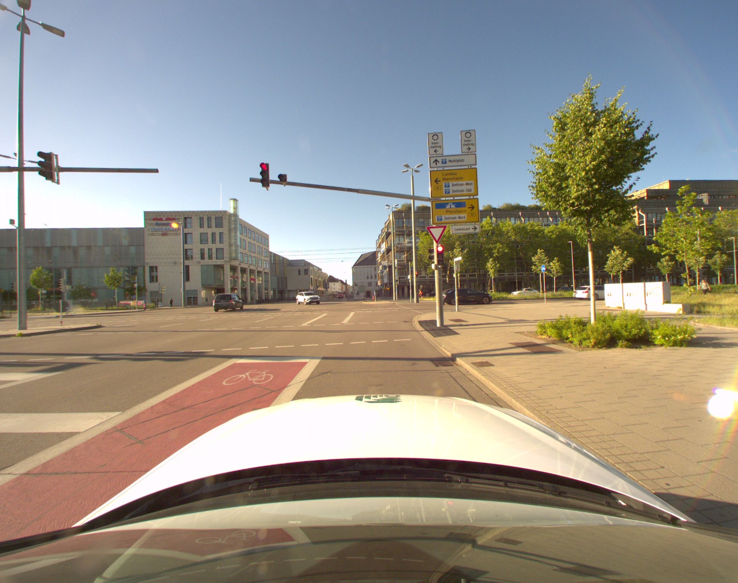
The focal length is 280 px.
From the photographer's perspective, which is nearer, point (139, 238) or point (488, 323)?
point (488, 323)

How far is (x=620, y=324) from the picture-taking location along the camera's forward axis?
6.49 m

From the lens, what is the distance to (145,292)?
60.0 meters

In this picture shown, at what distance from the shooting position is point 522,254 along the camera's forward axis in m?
61.8

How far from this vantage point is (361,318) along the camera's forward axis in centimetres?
1547

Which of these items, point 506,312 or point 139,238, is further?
point 139,238

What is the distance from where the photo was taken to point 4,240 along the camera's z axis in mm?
58213

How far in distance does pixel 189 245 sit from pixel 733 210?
119m

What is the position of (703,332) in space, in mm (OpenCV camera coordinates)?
(8312, 1070, 6964)

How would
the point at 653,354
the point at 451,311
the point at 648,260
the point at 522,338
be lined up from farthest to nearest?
the point at 648,260
the point at 451,311
the point at 522,338
the point at 653,354

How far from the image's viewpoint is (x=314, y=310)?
75.9ft

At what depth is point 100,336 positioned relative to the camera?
1028cm

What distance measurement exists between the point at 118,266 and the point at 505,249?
81.4 m

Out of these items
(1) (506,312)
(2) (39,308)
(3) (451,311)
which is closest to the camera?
(1) (506,312)

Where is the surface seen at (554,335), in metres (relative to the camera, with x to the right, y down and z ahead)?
(4.71, 1.18, 7.22)

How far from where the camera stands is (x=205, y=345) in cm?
822

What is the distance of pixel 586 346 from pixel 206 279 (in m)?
69.3

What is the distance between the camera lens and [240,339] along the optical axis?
9104 millimetres

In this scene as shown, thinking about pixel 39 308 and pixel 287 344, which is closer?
pixel 287 344

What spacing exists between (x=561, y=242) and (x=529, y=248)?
12.0 m

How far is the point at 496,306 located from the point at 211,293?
6561 cm

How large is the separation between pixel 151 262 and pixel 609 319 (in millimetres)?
76630

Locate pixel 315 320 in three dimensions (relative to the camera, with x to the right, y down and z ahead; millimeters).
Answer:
(-3193, 1648, 15162)
